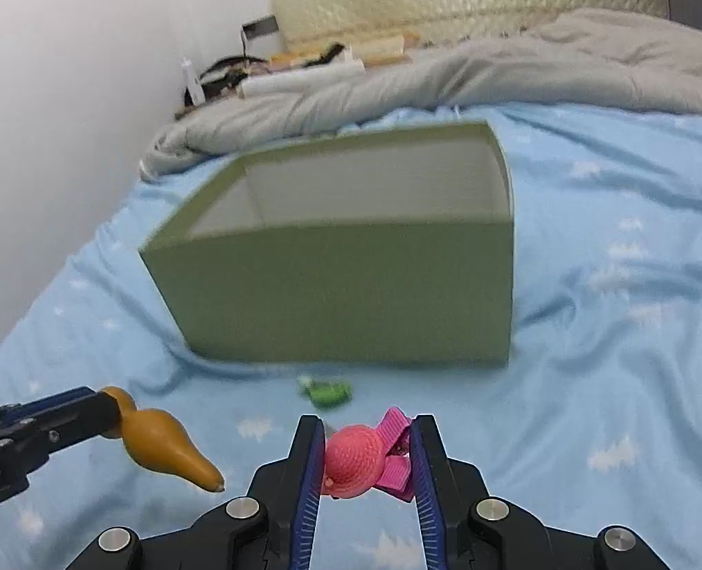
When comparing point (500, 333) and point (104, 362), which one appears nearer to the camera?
point (500, 333)

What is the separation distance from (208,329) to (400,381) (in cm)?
14.2

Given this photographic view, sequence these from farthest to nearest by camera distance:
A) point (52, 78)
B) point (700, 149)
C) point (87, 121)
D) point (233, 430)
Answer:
point (87, 121), point (52, 78), point (700, 149), point (233, 430)

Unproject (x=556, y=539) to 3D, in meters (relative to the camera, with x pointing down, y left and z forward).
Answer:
(0.048, -0.040, 0.064)

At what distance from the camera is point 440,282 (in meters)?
0.231

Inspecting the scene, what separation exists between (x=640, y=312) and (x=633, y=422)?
91mm

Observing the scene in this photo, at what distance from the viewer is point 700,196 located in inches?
13.15

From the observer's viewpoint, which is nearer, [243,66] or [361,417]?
[361,417]

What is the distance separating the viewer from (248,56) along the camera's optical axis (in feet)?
5.880

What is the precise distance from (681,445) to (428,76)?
728 millimetres

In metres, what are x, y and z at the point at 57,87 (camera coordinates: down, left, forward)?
(-0.643, 0.919, 1.000)

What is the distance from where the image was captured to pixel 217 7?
1.651 meters

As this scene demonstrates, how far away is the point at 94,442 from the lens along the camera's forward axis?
10.52 inches

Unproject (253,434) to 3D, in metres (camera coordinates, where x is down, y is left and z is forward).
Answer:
(0.095, 0.063, 0.256)

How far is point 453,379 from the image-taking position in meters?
0.257

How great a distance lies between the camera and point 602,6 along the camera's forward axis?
4.157ft

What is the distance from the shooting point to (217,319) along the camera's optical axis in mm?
289

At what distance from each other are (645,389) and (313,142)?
0.334 m

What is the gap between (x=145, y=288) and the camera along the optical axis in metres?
0.454

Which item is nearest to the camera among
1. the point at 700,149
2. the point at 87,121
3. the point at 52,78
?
the point at 700,149

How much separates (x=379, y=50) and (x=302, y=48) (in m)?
0.511

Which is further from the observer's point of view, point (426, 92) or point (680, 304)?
point (426, 92)

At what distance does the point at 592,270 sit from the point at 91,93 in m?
1.519
